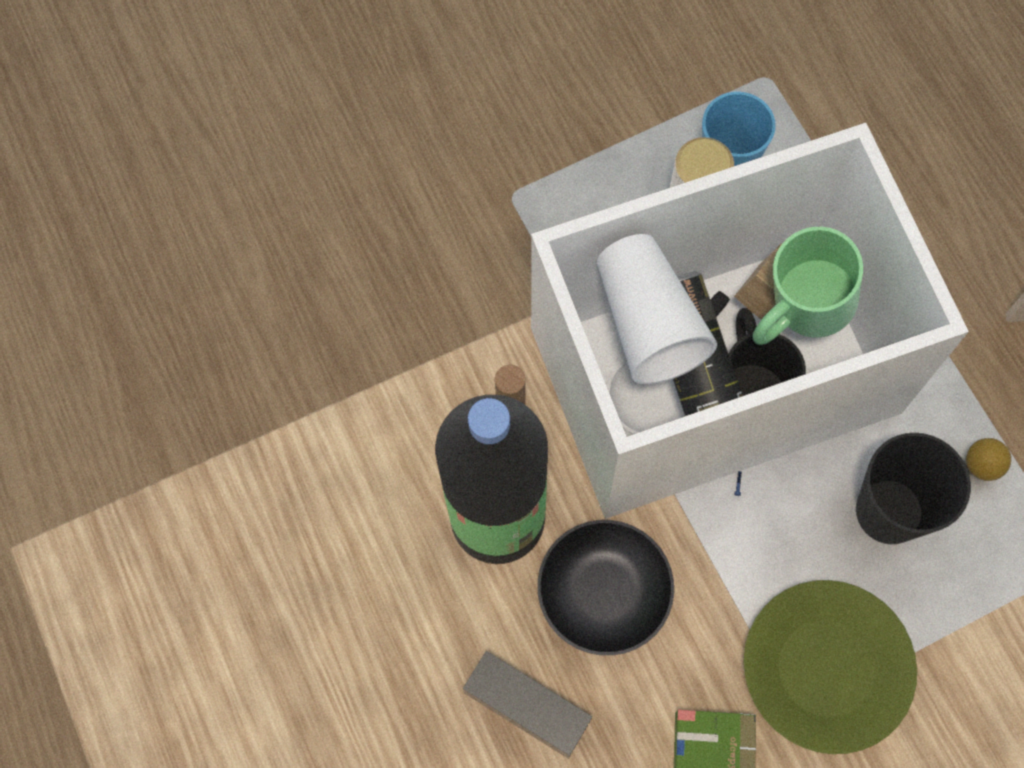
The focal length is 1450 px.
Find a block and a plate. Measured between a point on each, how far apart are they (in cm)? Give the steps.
Block: at (527, 704), depth ≈ 125.2 cm
Plate: at (830, 667), depth ≈ 129.2 cm
Offset in the image plane ≈ 27.1 cm
Depth offset = 129.2 - 125.2 = 4.0 cm
Distance = √(offset in the image plane² + depth offset²) = √(27.1² + 4.0²) = 27.4 cm
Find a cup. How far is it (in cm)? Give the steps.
Pixel: (912, 489)
Edges: (856, 503), (966, 467)
Size in pixels = √((966 - 856)² + (503 - 467)²) = 116 px
Real size ≈ 9.9 cm
Depth = focal length · real size / size in pixels = 1450 · 9.9 / 116 = 123.8 cm
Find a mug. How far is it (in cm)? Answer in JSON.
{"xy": [813, 282], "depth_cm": 128.2}
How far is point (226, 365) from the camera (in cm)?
230.4
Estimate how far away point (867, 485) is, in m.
1.239
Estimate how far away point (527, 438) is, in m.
1.095
